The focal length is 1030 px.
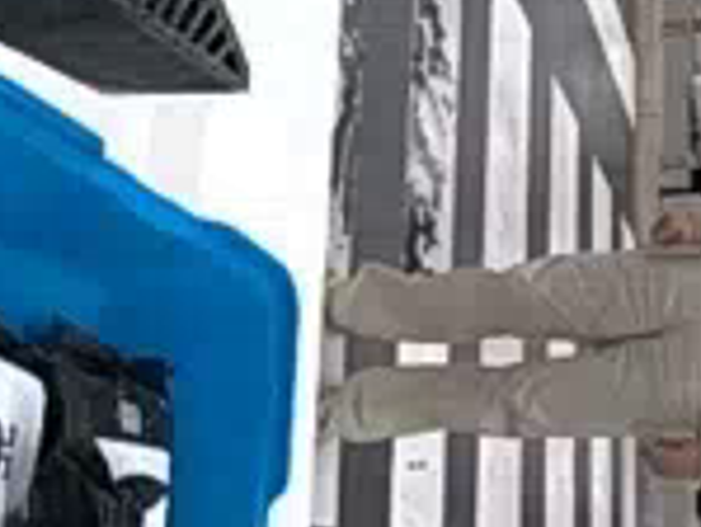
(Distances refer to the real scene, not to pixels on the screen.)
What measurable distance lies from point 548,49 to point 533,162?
67.7cm

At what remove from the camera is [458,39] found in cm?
356.0

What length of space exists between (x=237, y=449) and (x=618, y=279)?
1.680 meters

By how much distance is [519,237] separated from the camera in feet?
13.477

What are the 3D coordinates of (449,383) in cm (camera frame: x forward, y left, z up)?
(229.4, -22.1, -26.7)

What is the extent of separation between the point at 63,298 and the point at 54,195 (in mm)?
84

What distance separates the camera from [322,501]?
2.417 meters

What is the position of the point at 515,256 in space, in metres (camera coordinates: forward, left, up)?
(4.045, -0.649, 0.032)

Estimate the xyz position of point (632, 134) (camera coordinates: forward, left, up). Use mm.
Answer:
(6806, -1891, 891)

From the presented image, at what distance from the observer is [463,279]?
2.315m

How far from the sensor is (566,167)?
4958 mm

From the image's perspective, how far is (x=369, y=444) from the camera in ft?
8.795

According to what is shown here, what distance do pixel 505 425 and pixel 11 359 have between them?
6.047ft

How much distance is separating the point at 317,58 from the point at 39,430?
414mm

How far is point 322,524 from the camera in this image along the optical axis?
241.0 cm

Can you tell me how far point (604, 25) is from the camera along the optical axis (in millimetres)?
6051

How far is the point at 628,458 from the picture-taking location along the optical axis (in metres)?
6.121
